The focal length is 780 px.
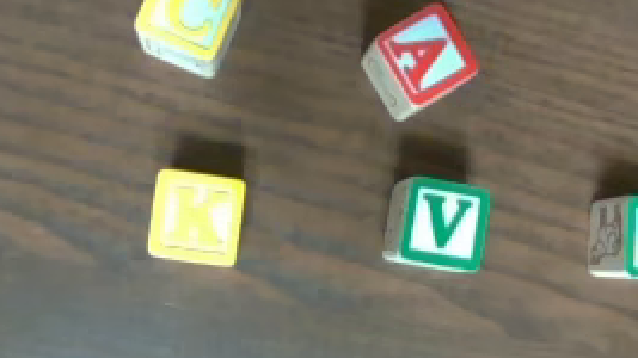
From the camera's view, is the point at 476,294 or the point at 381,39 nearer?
the point at 381,39

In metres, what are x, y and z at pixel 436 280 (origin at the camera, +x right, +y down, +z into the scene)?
(0.046, 0.040, 0.303)

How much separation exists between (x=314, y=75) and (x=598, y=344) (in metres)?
0.157

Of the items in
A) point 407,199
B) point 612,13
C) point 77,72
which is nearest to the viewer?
point 407,199

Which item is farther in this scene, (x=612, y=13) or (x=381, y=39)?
(x=612, y=13)

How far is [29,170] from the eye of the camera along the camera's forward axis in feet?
0.947

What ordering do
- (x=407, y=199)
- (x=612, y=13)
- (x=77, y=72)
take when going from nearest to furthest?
(x=407, y=199) < (x=77, y=72) < (x=612, y=13)

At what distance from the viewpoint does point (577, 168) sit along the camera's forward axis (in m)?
0.315

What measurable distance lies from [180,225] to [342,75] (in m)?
0.090

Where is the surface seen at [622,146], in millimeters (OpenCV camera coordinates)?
(124, -13, 318)

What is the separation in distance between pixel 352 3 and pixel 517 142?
8.6cm

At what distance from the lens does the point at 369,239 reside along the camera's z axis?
0.989 ft

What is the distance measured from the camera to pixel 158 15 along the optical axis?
0.890 feet

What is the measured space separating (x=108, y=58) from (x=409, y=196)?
0.409ft

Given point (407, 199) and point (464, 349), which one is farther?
point (464, 349)

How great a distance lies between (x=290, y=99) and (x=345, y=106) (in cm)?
2.2

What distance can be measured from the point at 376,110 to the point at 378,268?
0.062 metres

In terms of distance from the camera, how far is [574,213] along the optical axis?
313mm

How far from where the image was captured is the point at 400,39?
0.917ft

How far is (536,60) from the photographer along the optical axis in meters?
0.317

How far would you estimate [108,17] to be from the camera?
0.298 metres

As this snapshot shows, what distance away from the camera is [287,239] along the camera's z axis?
0.977 ft

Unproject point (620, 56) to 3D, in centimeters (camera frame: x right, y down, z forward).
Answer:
(12.4, -5.0, 32.2)
